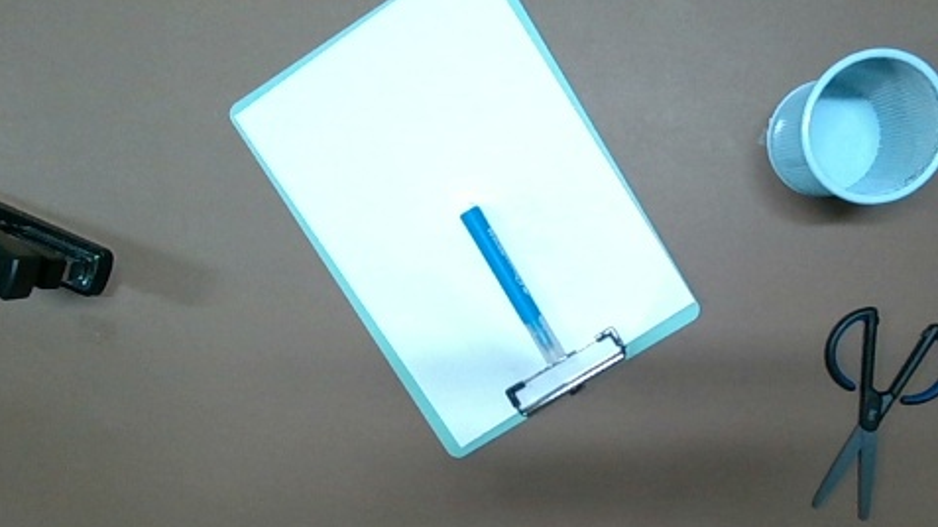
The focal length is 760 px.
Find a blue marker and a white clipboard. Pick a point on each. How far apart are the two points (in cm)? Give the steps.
Blue marker: at (476, 225), depth: about 54.4 cm
White clipboard: at (437, 109), depth: about 54.7 cm
Offset across the image: about 8.9 cm
Depth offset = 54.7 - 54.4 = 0.3 cm
Total distance = sqrt(offset across the image^2 + depth offset^2) = sqrt(8.9^2 + 0.3^2) = 8.9 cm
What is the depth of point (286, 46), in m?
0.545
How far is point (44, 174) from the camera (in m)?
0.565
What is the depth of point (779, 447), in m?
0.579
